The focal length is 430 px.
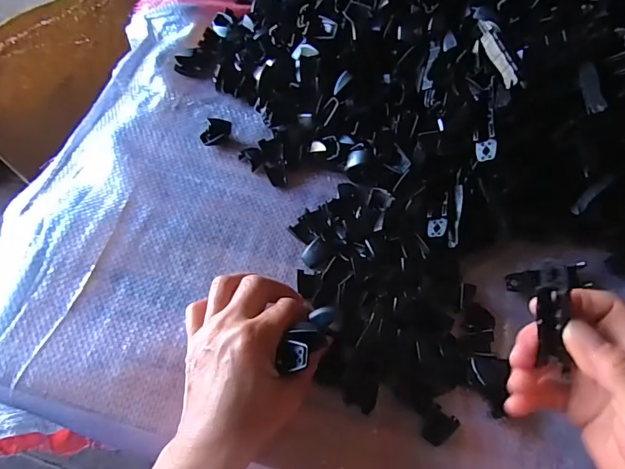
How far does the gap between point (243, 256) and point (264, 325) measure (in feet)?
0.332

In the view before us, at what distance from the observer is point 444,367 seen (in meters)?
0.305

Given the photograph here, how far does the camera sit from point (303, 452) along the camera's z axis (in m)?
0.282

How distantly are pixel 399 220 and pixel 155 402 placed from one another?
0.731 ft

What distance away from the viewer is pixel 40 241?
0.352m

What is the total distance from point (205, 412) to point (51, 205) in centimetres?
24.1

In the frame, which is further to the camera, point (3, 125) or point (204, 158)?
point (3, 125)

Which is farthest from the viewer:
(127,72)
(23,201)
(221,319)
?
(127,72)

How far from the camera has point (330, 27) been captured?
0.391 meters

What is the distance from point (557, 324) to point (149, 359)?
10.31 inches

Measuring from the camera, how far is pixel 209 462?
237 millimetres

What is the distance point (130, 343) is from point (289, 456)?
0.454 feet

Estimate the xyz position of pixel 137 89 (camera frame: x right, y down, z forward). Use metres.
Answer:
(-0.175, -0.145, 0.434)

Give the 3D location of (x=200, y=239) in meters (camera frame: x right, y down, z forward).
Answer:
(-0.092, 0.004, 0.356)

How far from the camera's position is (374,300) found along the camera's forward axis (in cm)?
31.8

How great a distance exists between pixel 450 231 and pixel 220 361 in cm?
19.8

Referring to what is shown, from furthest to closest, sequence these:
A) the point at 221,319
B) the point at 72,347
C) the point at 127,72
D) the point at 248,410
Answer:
the point at 127,72
the point at 72,347
the point at 221,319
the point at 248,410

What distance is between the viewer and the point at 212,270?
0.346 m

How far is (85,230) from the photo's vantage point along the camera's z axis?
0.353 m

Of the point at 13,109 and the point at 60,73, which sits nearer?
the point at 13,109

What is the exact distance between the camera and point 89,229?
35.3cm

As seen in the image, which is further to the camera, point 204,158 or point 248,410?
point 204,158

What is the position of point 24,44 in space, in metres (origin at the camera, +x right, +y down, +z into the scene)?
(-0.366, -0.240, 0.551)
